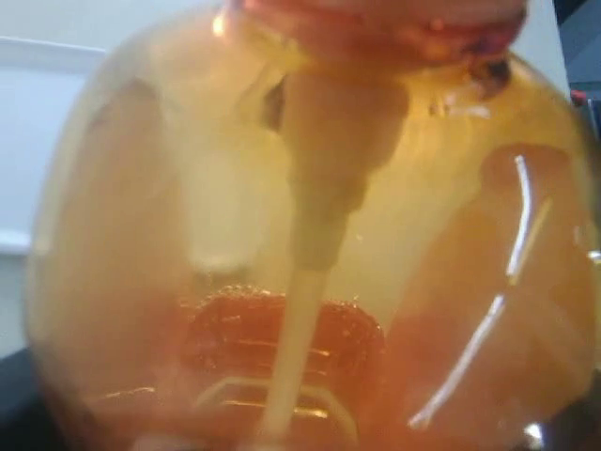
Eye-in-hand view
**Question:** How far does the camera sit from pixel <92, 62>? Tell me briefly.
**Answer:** The distance from the camera to pixel <92, 62> is 38.0 cm.

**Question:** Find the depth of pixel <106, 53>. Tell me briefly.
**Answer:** The depth at pixel <106, 53> is 38.8 cm.

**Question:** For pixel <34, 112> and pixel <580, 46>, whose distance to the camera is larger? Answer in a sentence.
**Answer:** Comparing pixel <580, 46> and pixel <34, 112>, the more distant object is pixel <580, 46>.

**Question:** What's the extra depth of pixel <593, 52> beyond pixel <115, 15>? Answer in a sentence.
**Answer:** With pixel <115, 15> set to zero depth, pixel <593, 52> sits at 56.1 cm.

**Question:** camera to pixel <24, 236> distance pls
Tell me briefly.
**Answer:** The depth at pixel <24, 236> is 27.6 cm.

